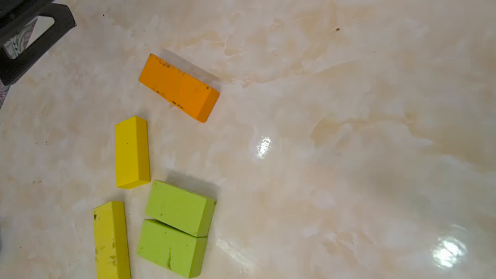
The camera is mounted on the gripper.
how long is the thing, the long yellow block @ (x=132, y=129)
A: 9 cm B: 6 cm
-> B
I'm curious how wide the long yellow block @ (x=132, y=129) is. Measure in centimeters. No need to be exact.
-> 3 cm.
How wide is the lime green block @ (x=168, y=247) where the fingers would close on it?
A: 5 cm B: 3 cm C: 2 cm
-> B
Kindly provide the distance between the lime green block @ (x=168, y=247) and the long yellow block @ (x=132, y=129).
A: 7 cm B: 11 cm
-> B
